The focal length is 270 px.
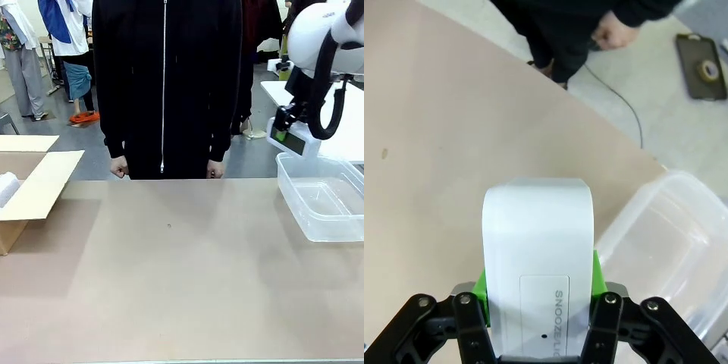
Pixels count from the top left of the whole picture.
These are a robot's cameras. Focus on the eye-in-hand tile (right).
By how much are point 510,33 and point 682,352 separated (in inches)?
58.87

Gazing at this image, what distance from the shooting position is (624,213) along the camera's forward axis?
316 mm

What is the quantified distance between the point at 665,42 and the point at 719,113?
50.1 centimetres

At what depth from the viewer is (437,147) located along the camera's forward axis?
38.6 cm

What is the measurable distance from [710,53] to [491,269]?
1.717 meters

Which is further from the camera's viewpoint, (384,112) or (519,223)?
(384,112)

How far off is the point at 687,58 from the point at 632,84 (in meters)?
0.390

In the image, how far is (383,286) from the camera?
391 millimetres

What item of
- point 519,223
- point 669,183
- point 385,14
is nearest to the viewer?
point 519,223

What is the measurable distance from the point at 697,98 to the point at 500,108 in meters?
1.328

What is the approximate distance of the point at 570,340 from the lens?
0.350 feet

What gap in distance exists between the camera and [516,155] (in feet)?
1.279

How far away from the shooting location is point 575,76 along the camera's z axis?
1.293 meters

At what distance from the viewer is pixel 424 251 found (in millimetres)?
391

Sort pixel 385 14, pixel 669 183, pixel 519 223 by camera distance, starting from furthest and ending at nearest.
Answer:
pixel 385 14 > pixel 669 183 > pixel 519 223

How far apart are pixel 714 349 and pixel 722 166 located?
47.53 inches

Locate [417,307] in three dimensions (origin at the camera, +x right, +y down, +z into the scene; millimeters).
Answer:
(-49, 48, 90)

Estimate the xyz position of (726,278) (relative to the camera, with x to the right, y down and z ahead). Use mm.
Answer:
(271, 140, 329)

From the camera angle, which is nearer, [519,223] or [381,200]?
[519,223]

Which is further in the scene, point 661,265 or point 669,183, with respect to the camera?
point 661,265

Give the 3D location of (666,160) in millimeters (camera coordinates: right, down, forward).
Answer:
(619, -113, 1323)

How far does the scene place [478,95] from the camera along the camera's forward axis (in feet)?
1.263

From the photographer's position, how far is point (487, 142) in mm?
388
